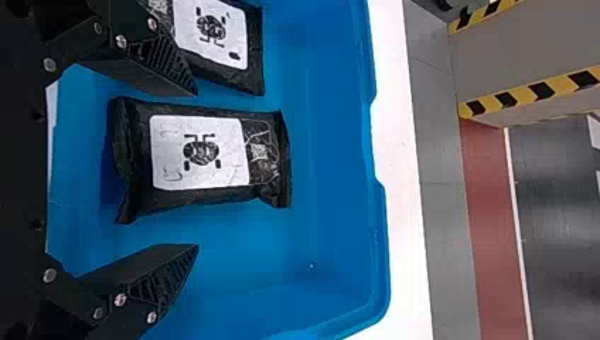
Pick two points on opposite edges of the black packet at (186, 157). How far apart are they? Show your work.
Actual size ≈ 12.6 cm
Opposite edges: (116, 161), (289, 152)
Size in pixels = √((289 - 116)² + (161 - 152)²) = 173 px
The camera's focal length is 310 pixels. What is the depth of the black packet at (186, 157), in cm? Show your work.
Depth = focal length · actual size / size in pixels = 310 · 12.6 / 173 = 22.6 cm
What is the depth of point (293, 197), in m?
0.310
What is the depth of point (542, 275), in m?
2.862
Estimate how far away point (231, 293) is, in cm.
26.0
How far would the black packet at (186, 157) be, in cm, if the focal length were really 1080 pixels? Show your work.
Depth = focal length · actual size / size in pixels = 1080 · 12.6 / 173 = 78.7 cm
